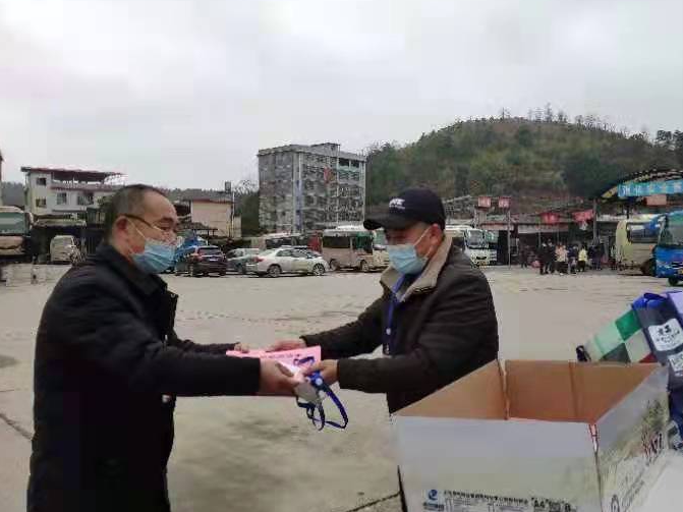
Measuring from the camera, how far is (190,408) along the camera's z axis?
543 centimetres

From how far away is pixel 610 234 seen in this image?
138 ft

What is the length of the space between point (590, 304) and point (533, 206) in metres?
54.9

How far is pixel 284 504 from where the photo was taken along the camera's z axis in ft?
11.4

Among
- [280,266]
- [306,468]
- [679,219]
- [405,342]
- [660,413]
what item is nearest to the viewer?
[660,413]

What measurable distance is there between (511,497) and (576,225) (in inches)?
1805

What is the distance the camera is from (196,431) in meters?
4.82

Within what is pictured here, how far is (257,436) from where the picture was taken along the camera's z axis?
4.72 m

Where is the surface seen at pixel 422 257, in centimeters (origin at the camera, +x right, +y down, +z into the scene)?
(28, 0, 219)

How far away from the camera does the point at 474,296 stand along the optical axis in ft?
6.53

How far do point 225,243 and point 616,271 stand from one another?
103 ft

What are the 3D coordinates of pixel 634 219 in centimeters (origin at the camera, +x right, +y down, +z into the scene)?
(1409, -175, 3063)

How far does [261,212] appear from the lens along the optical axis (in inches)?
3072

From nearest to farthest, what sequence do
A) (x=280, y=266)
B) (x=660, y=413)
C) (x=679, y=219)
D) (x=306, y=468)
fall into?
(x=660, y=413), (x=306, y=468), (x=679, y=219), (x=280, y=266)

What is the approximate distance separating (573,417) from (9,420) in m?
4.54

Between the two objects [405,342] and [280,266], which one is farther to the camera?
[280,266]

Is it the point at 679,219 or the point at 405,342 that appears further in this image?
the point at 679,219

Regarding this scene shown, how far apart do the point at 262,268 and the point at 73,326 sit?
1058 inches

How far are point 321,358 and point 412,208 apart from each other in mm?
664

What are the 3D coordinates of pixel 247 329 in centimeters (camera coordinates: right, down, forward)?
(-150, 118, 1016)

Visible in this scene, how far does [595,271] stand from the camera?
33.9 metres

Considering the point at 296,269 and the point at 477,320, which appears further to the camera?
the point at 296,269

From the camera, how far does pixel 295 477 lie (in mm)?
3880
